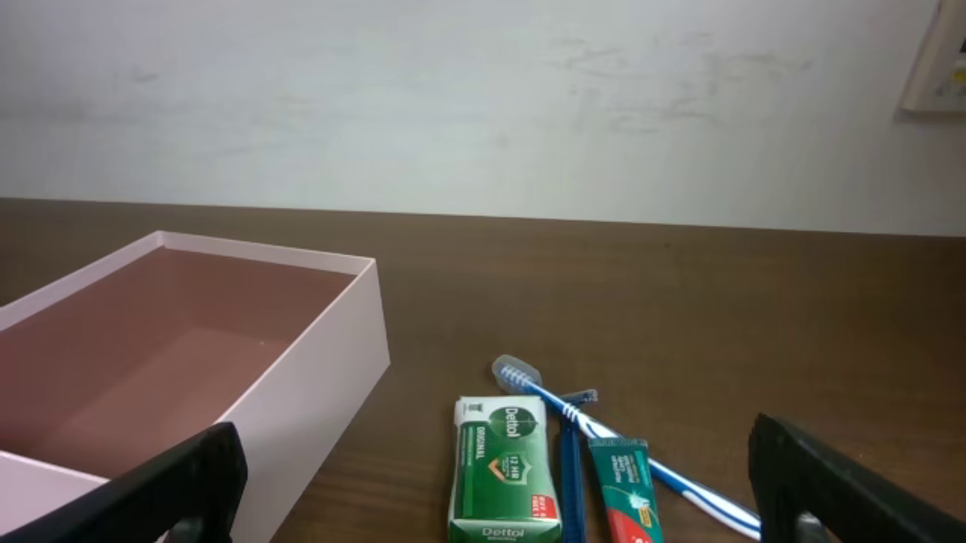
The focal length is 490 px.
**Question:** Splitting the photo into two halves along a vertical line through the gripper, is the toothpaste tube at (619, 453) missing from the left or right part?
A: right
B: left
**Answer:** B

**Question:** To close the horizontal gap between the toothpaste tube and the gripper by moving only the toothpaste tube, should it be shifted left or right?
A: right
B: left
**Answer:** B

